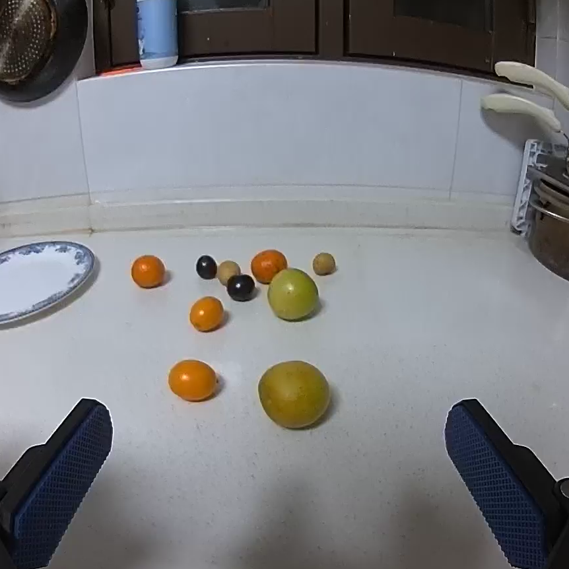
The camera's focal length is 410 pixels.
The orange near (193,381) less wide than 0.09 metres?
Yes.

